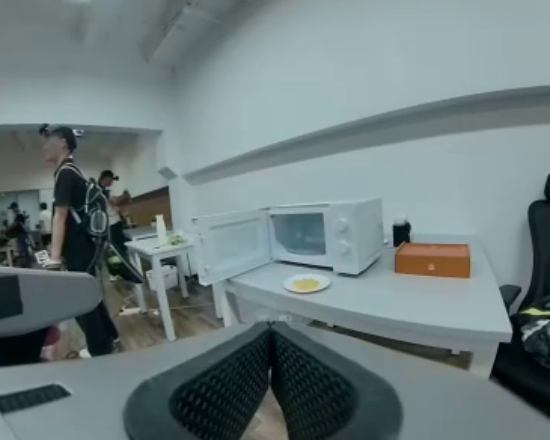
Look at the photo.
Operator: Let me check the distance from point (166, 208) to the plate located at (305, 284). (Unit: feet) Round it. Answer in a sentence.
Robot: It comes to 11 ft.
Operator: Let me check the distance from point (366, 168) to point (143, 121). (Unit: feet) Round it. Answer in a sentence.
Robot: It comes to 9 ft.
Operator: Let me check the distance from point (264, 140) to point (172, 211). (Unit: feet) Round it. Answer in a sentence.
Robot: It comes to 7 ft.
Operator: Let me check the distance from point (333, 262) to point (470, 157). (Unit: feet) Round it. Answer in a sentence.
Robot: It comes to 3 ft.
